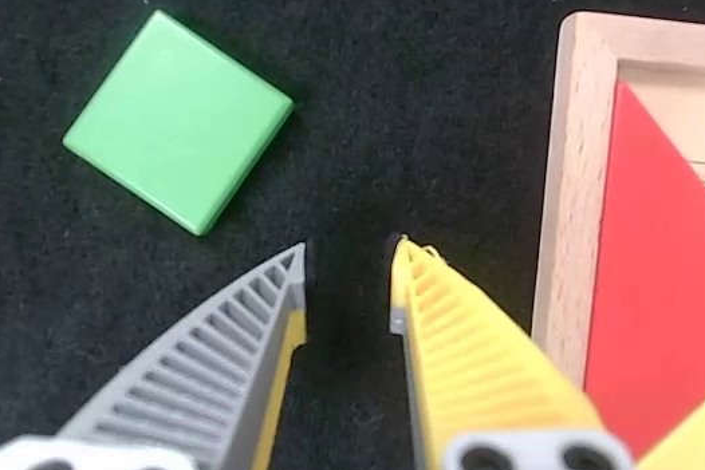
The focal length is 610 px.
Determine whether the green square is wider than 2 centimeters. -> Yes
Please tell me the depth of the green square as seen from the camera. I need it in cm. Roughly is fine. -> 13 centimeters
